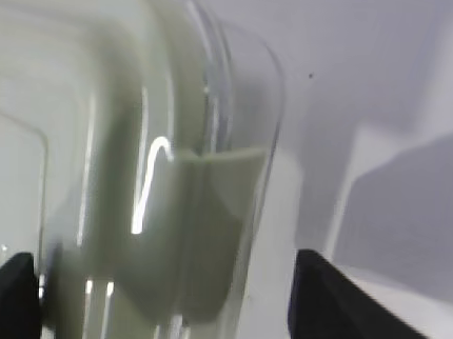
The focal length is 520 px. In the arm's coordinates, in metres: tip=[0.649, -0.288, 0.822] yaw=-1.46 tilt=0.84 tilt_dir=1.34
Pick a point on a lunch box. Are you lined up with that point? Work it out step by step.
Lunch box: pixel (103, 187)
Spot straight below the gripper: (162, 287)
Offset right in the image ≈ 0.009 m (measured in the arm's xy plane; from this camera angle, the point appears left of the landing spot)
Offset up in the image ≈ 0.028 m
Image right, in the arm's axes = (cos(yaw), sin(yaw)) = (cos(-1.46), sin(-1.46)) = (0.111, -0.994)
Image up, in the arm's axes = (-sin(yaw), cos(yaw)) = (0.994, 0.111)
Move = offset right * image right + offset up * image up = 0.009 * (0.111, -0.994) + 0.028 * (0.994, 0.111) = (0.029, -0.006) m
Goal = tip + move = (0.649, -0.288) + (0.029, -0.006) = (0.678, -0.294) m
Length of the move = sqrt(0.029^2 + (-0.006)^2) = 0.030 m
Lined up (within 0.02 m)? 0.030 >= 0.02, so no
